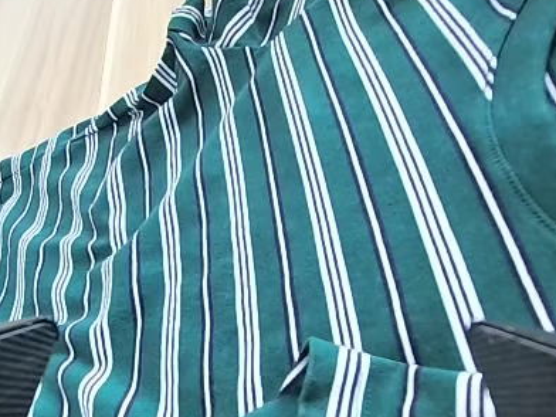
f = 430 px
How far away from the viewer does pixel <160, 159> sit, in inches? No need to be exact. 9
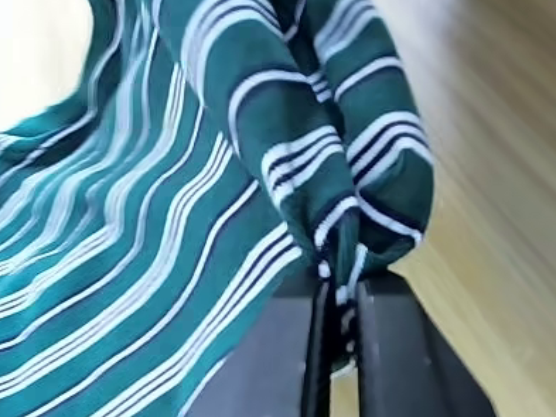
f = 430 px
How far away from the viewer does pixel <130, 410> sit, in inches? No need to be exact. 6
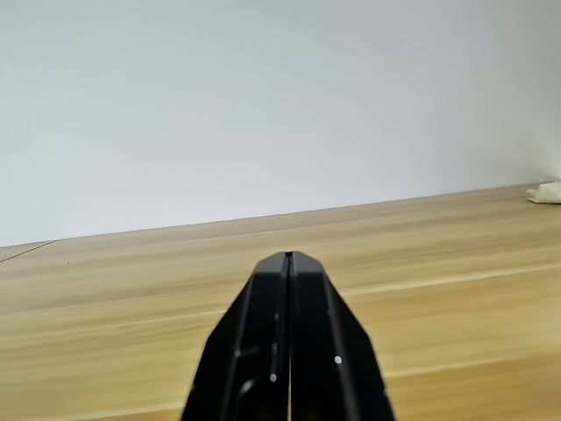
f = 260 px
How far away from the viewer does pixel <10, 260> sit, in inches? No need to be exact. 22
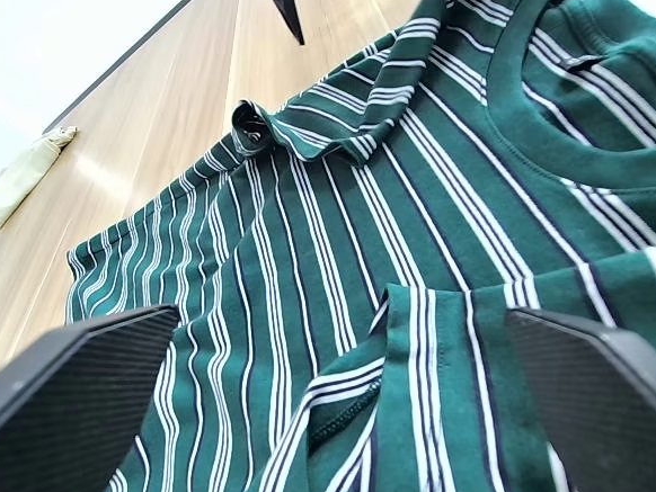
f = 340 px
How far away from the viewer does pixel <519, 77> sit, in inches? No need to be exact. 7
